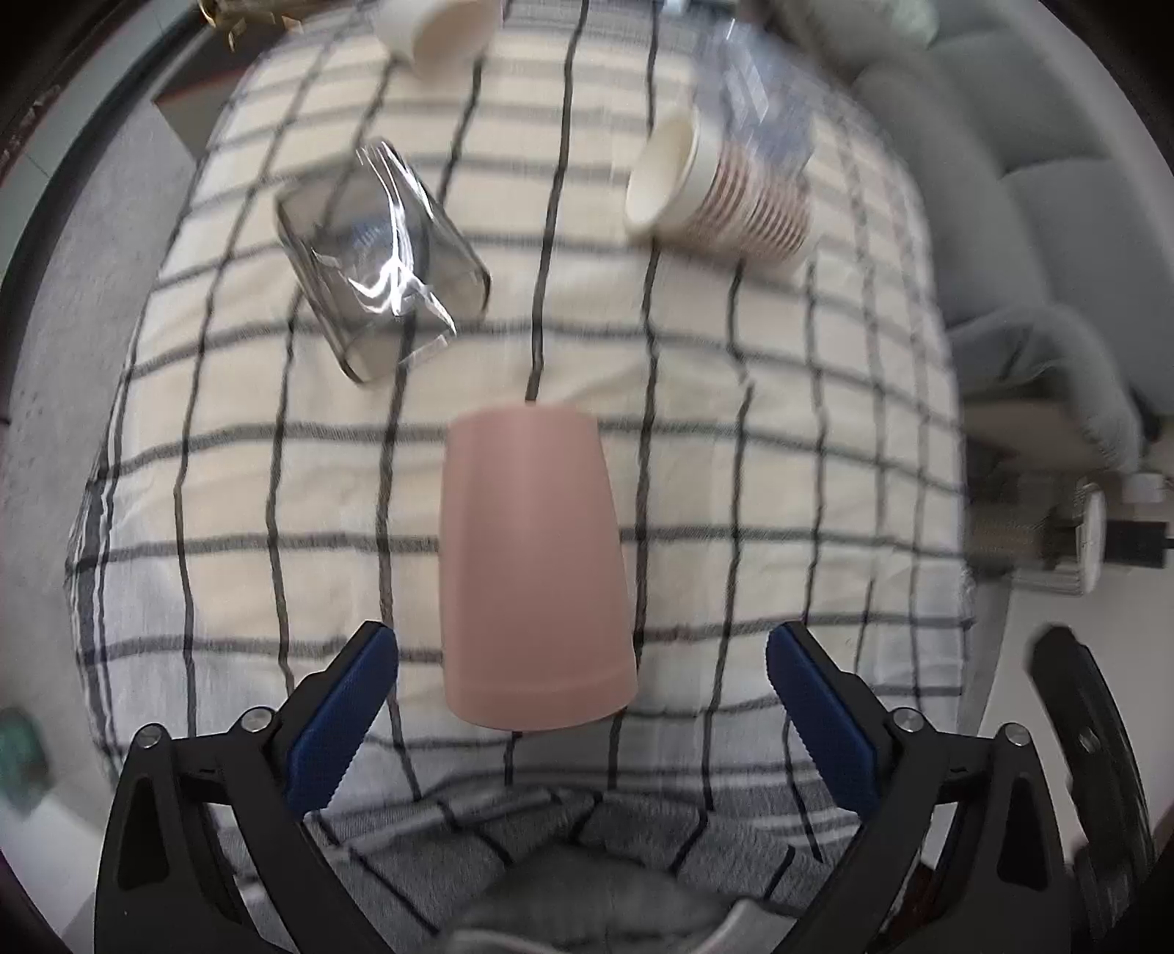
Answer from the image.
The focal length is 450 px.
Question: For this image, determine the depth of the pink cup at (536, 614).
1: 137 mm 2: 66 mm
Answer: 1

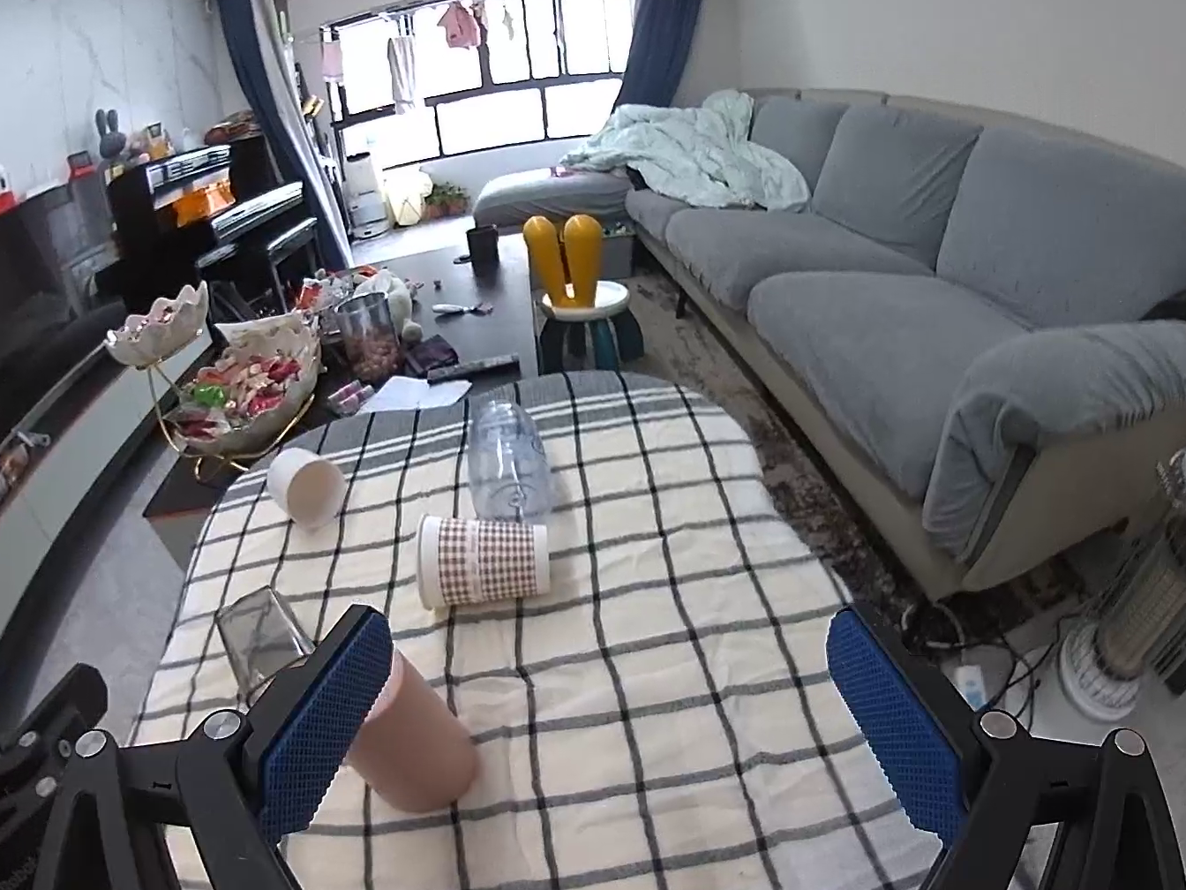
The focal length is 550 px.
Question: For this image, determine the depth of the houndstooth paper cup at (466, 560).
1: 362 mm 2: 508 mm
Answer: 1

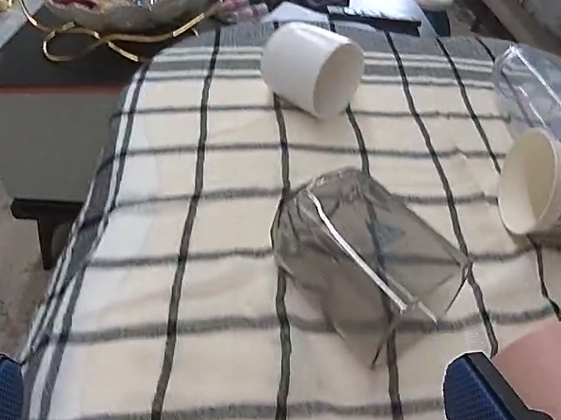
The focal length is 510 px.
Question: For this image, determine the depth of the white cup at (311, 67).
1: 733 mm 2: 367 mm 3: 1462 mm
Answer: 2

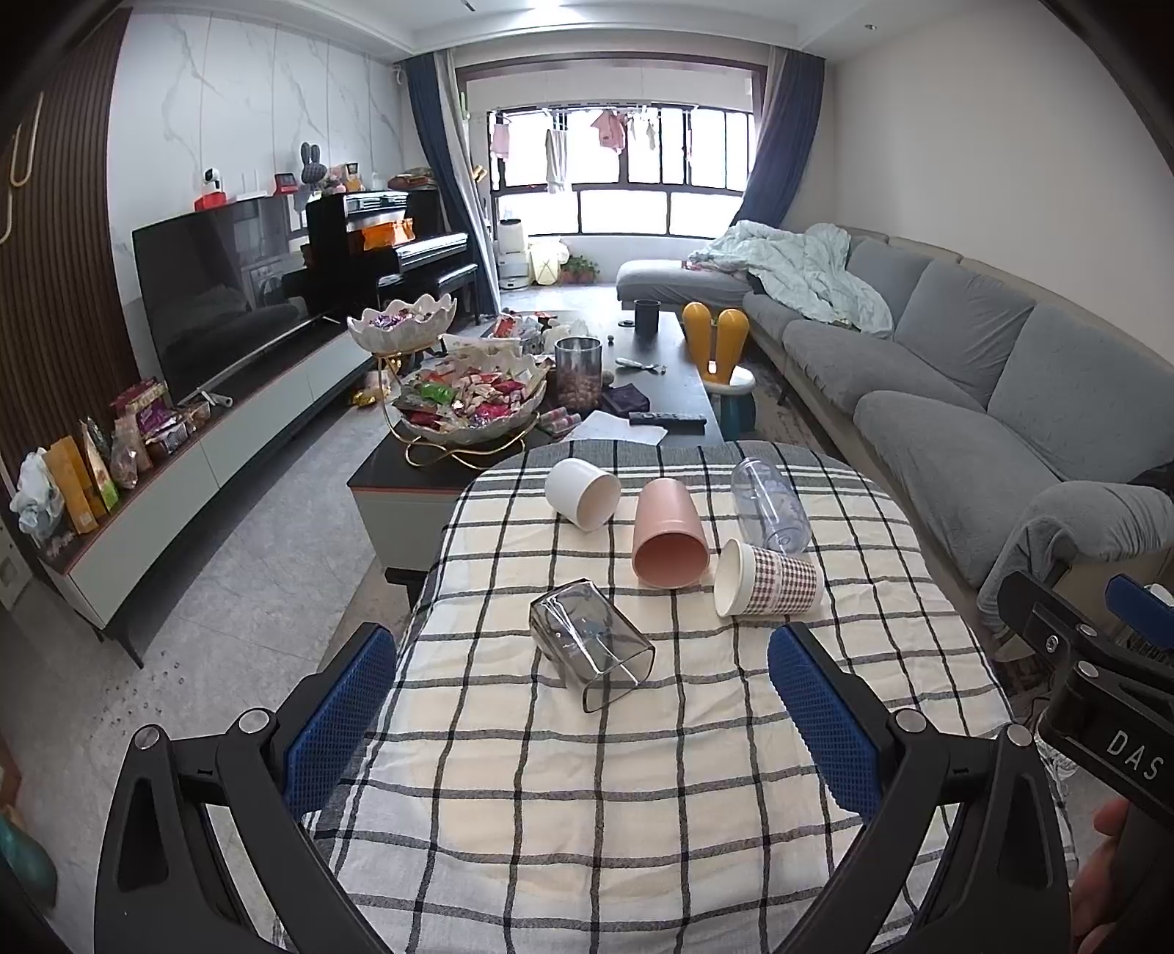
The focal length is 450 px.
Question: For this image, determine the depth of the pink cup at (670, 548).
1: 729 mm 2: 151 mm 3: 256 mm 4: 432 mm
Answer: 4

